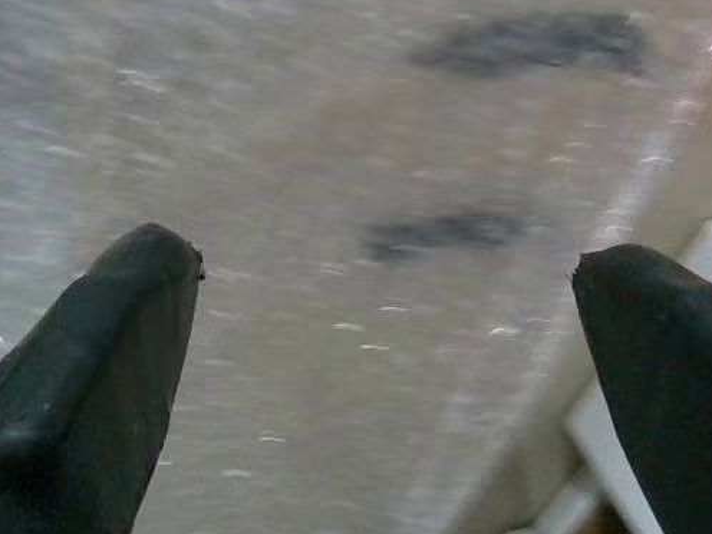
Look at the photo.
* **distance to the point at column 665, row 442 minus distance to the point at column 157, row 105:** -0.05 meters
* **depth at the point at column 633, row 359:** 0.08 meters
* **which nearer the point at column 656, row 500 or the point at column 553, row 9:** the point at column 656, row 500
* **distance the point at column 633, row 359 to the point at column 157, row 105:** 0.11 meters
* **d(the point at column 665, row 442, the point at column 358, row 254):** 0.10 meters
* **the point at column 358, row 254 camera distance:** 0.17 meters
